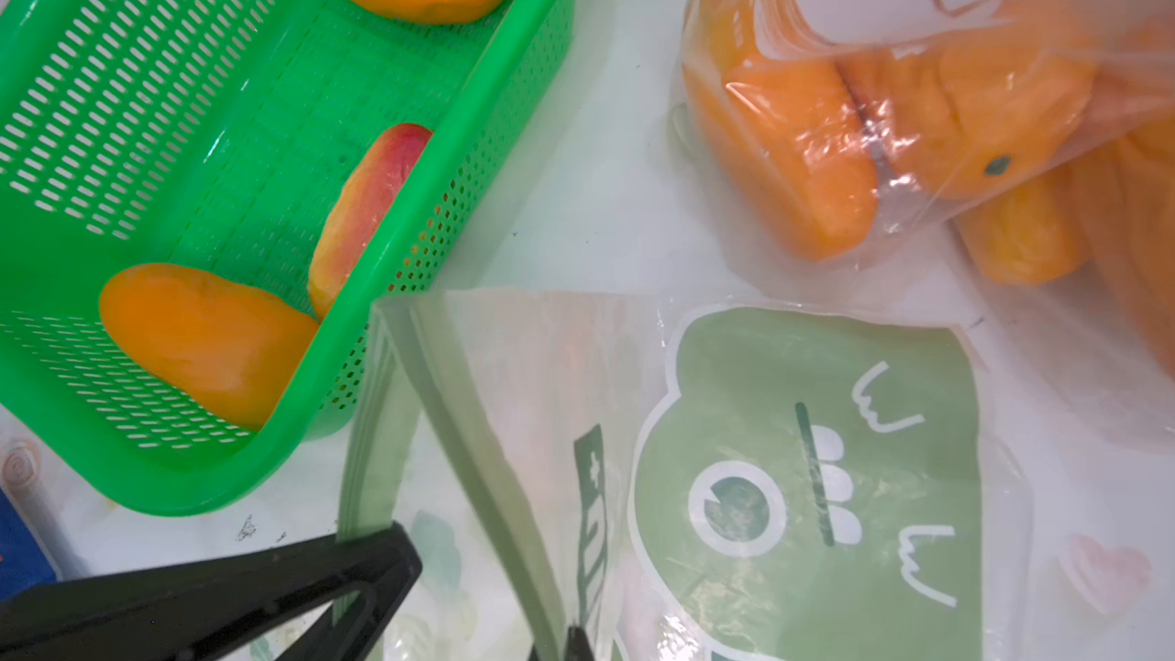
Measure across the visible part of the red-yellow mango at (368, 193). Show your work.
Physical span ≈ 10.3 cm
Edge pixels: (309, 293), (411, 123)
Span in the image = √((411 - 309)² + (293 - 123)²) = 198 px
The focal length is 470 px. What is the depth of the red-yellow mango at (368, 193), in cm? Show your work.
Depth = focal length · physical span / span in the image = 470 · 10.3 / 198 = 24.4 cm
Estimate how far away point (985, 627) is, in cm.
21.8
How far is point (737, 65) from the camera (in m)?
0.183
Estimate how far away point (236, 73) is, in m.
0.313
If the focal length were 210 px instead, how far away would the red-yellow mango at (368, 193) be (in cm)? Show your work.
Depth = focal length · physical span / span in the image = 210 · 10.3 / 198 = 10.9 cm
